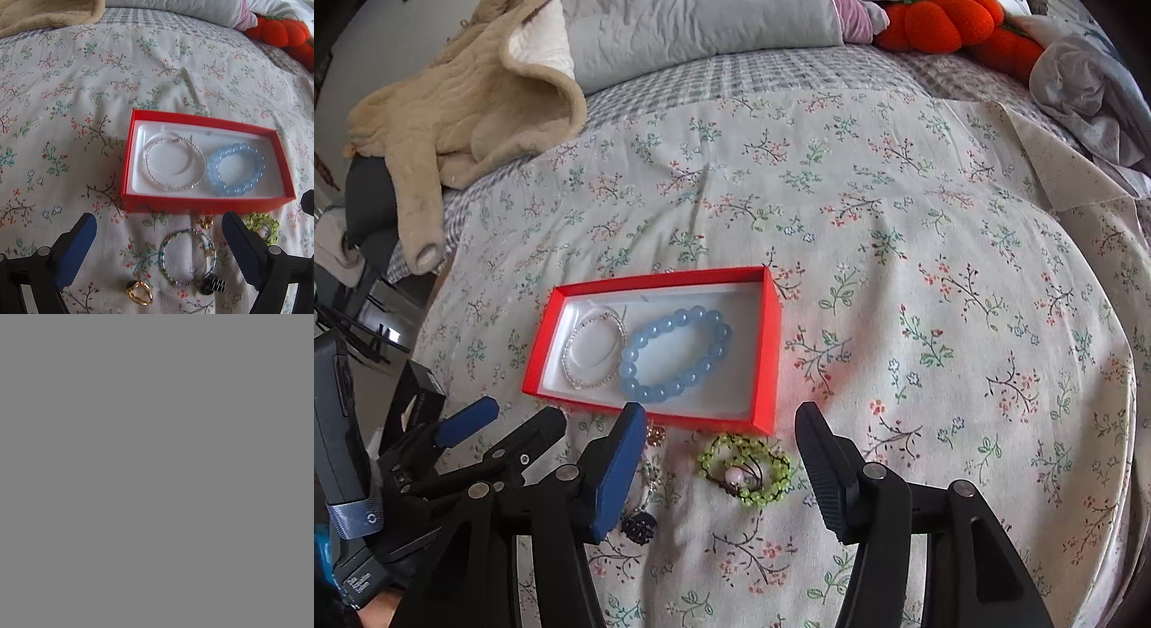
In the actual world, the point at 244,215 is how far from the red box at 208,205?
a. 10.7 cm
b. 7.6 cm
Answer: b
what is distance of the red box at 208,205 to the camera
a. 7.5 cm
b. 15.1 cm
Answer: b
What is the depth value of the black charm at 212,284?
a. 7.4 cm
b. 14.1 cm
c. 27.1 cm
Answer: b
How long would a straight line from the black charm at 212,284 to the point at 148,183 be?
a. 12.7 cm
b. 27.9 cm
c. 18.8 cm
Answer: a
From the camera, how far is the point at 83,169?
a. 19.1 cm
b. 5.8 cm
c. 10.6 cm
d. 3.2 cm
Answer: a
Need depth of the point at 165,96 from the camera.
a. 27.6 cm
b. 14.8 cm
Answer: a
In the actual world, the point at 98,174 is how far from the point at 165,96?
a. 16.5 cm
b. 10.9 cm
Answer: a
